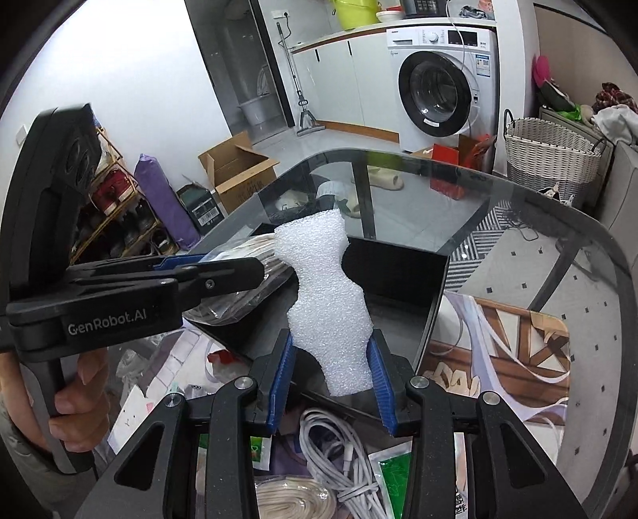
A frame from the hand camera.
Which is the far one, the spot at x=446, y=277 or the white irregular foam block at pixel x=327, y=303? Looks like the spot at x=446, y=277.
What distance is the spot at x=348, y=84 from the camera at (m)? Estimated at 1.387 metres.
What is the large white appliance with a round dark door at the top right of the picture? A front-loading washing machine
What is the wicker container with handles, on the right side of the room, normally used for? Holding laundry or household items
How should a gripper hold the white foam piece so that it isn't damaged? Squeeze it gently, since soft foam is easily crushed or torn.
What's the z-distance of the spot at x=367, y=104 from the camera (m)? It's roughly 1.417 metres from the lens.
